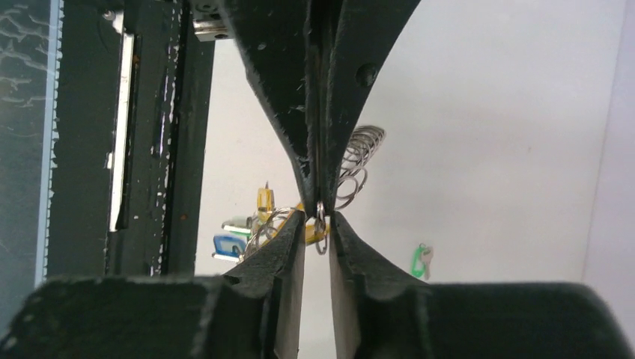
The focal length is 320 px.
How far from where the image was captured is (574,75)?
0.564m

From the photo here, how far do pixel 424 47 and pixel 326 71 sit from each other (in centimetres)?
43.8

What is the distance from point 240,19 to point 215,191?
14.01 inches

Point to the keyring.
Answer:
(358, 161)

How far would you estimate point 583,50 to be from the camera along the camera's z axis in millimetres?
565

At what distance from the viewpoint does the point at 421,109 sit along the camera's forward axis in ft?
1.590

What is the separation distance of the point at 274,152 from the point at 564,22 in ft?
1.804

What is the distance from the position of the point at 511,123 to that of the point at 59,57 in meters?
0.633

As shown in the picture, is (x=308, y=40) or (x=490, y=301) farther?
(x=308, y=40)

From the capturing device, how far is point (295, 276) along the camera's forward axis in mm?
99

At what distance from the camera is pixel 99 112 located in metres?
0.364

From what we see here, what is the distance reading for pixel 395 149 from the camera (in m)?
0.478

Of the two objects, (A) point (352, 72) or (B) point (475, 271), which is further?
(B) point (475, 271)

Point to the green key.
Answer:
(421,259)

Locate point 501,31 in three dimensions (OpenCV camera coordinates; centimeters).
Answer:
(29.2, -24.0, 51.4)

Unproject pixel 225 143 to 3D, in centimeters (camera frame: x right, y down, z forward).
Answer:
(-12.1, -4.7, 41.1)

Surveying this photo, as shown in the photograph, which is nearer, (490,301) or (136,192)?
(490,301)

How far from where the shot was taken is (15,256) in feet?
1.162

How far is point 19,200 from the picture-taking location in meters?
0.350
